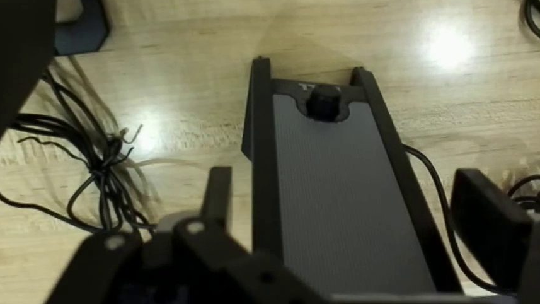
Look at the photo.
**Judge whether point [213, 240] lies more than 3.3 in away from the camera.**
Yep.

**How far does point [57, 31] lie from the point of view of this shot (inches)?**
Depth: 9.4 in.

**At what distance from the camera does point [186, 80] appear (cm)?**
Point [186, 80] sits about 25.9 cm away.

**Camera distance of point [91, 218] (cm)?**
Close to 31.0 cm.

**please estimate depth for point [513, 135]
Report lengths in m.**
Estimated at 0.286 m.

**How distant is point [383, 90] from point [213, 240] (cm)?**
About 18.2 cm apart.

